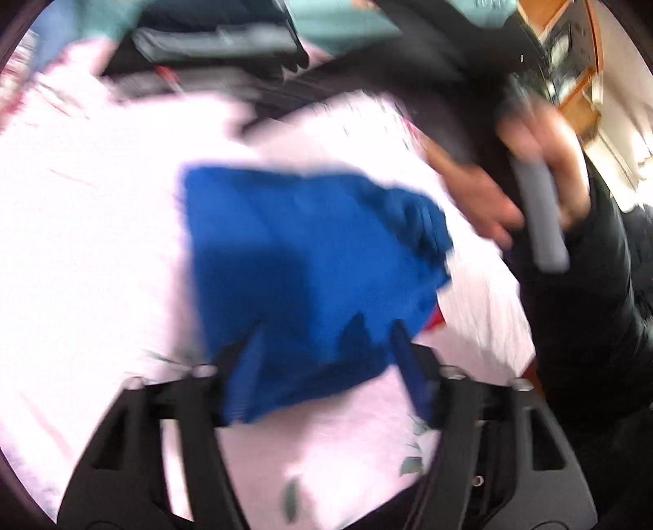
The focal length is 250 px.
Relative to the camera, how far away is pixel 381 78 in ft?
0.222

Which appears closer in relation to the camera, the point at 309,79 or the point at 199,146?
the point at 309,79

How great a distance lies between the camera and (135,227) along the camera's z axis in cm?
17.5

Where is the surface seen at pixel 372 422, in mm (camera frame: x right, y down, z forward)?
(36, 125, 161)

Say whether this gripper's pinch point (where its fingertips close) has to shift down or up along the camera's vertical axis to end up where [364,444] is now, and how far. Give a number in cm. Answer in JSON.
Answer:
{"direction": "down", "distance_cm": 10.4}

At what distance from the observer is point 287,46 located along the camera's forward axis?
9.83 inches

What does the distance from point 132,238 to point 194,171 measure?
8.6 cm

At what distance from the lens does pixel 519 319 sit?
0.315m

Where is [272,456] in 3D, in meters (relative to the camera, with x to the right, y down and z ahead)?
(-0.036, 0.130, 0.125)

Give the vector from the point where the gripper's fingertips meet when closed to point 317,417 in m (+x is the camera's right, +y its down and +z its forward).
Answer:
(-0.006, 0.078, 0.022)

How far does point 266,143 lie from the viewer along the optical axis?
0.973 ft

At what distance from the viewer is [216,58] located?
0.706 ft

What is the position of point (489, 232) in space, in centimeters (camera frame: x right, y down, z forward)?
(8.8, -1.4, 11.3)

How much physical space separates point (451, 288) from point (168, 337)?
31.1cm

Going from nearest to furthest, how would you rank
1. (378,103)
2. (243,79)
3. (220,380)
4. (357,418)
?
(220,380)
(357,418)
(243,79)
(378,103)

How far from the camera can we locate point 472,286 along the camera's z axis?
0.317 m

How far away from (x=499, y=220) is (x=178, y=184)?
26.9cm

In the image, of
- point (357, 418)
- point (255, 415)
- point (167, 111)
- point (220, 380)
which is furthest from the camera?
point (167, 111)

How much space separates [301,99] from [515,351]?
388 millimetres

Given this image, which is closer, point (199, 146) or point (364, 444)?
point (364, 444)

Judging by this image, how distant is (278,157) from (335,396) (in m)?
0.269

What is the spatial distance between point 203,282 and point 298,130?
277mm

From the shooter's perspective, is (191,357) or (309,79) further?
(191,357)

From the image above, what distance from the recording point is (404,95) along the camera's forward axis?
0.229 ft

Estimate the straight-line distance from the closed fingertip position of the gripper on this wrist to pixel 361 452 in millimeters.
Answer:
112

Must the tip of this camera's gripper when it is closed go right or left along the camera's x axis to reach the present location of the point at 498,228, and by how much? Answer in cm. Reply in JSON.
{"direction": "right", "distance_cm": 9.0}

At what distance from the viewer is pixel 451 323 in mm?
256
